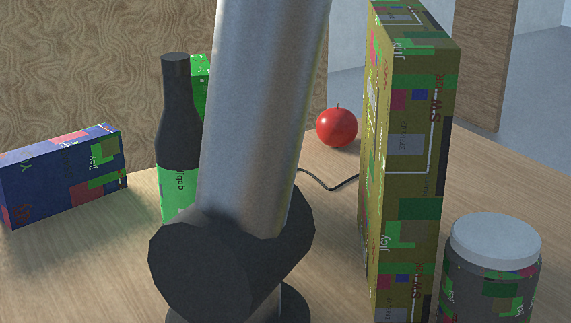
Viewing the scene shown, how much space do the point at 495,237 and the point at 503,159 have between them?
0.435 m

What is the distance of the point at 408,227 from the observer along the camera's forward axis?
1.868ft

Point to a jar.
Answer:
[489, 270]

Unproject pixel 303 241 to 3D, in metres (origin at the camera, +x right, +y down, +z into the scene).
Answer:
(0.016, 0.070, 0.548)

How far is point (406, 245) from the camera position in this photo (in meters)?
0.578

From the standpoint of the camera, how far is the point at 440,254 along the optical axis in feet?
2.378

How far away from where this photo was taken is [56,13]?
1.064 meters

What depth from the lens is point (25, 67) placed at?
1.071m

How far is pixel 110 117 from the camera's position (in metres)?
1.183

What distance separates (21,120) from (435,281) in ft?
2.563

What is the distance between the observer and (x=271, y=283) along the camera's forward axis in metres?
0.509

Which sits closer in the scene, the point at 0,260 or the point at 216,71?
the point at 216,71

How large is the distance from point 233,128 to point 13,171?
42.1 centimetres

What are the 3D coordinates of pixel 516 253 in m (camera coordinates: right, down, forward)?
(0.193, 0.077, 0.524)

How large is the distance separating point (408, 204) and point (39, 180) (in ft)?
1.538

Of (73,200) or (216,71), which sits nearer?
(216,71)

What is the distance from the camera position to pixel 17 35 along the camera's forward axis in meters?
1.045
